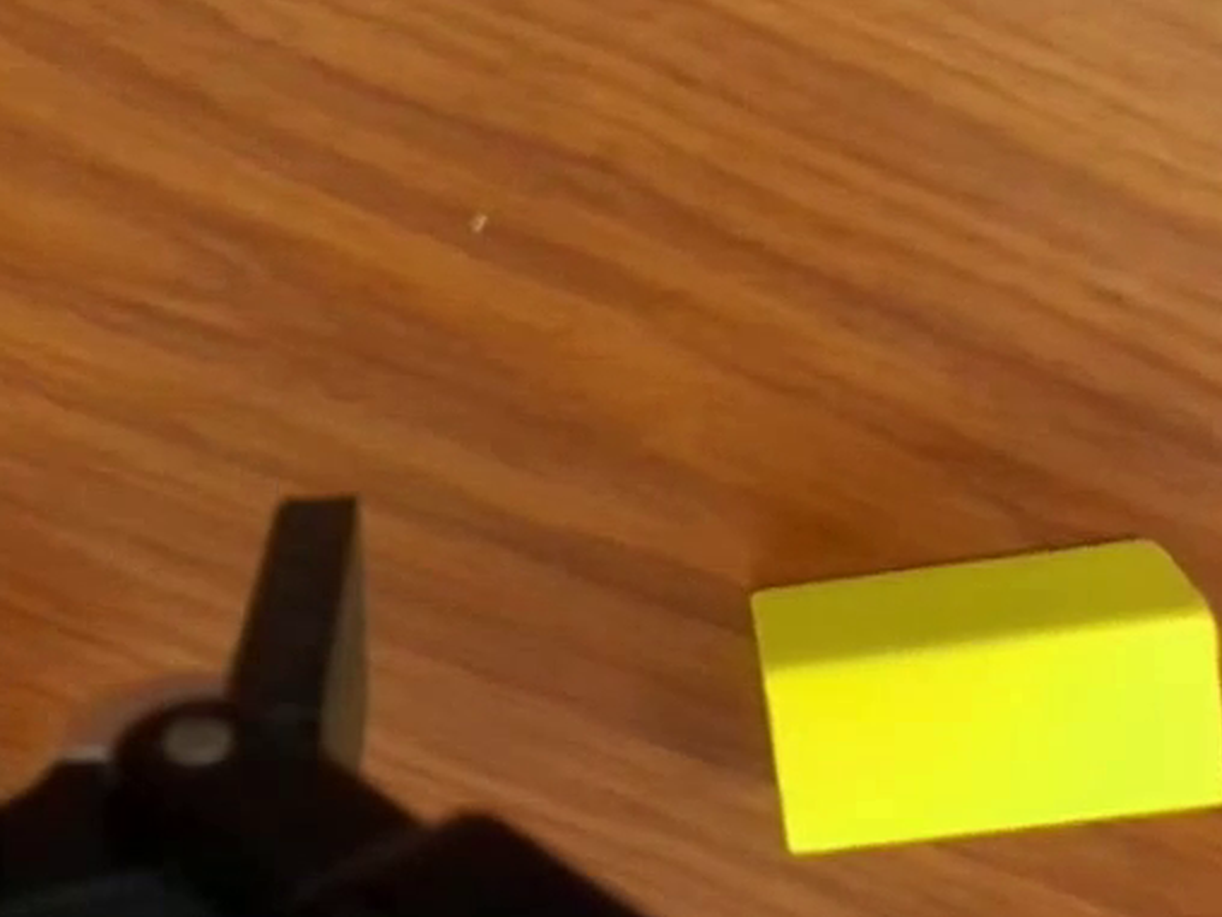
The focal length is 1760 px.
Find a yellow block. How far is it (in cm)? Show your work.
Pixel: (992, 689)
Endpoints: (770, 720), (1219, 668)
Size in pixels = sqrt((1219 - 770)^2 + (720 - 668)^2) = 452 px
True size: about 6.2 cm
Depth = focal length * true size / size in pixels = 1760 * 6.2 / 452 = 24.1 cm
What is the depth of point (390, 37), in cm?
25.8
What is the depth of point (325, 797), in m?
0.107
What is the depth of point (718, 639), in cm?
27.4
